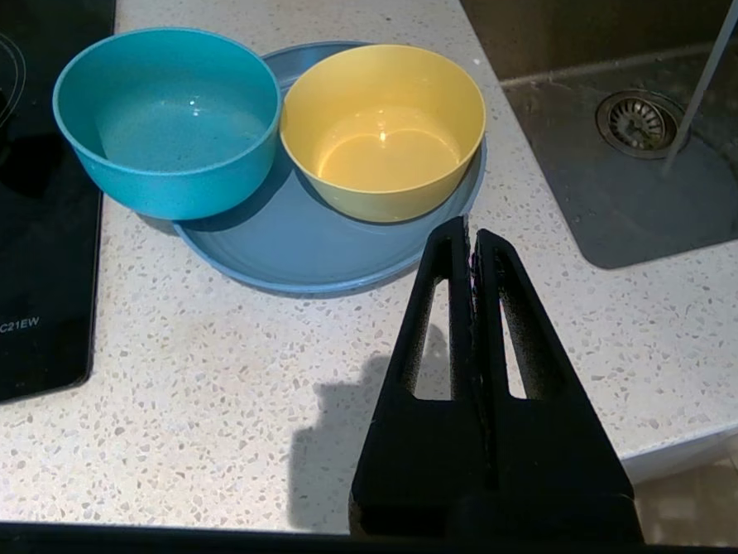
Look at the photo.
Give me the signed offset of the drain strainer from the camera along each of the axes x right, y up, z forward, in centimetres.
(27.5, 18.0, 66.0)
